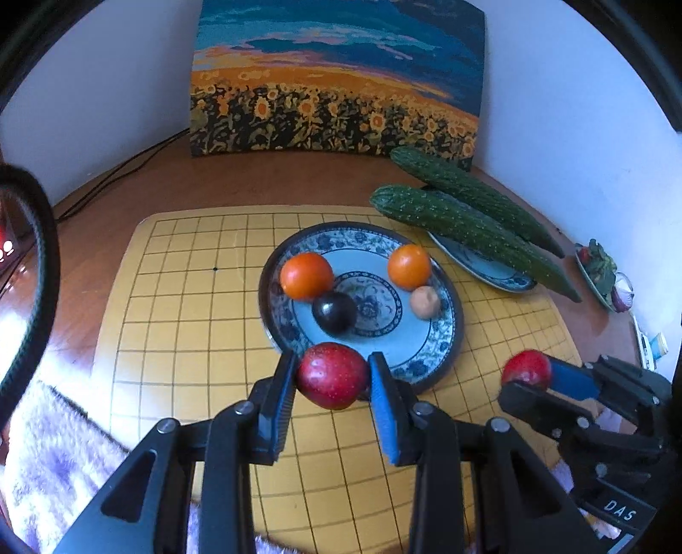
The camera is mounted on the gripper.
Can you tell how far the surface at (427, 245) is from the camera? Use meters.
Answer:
0.246
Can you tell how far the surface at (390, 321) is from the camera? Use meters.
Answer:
0.179
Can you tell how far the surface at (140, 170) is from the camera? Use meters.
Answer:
0.267
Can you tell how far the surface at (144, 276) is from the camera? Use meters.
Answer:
0.169
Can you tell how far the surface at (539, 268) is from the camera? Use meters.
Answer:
0.198
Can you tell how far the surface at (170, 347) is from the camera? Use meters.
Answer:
0.143
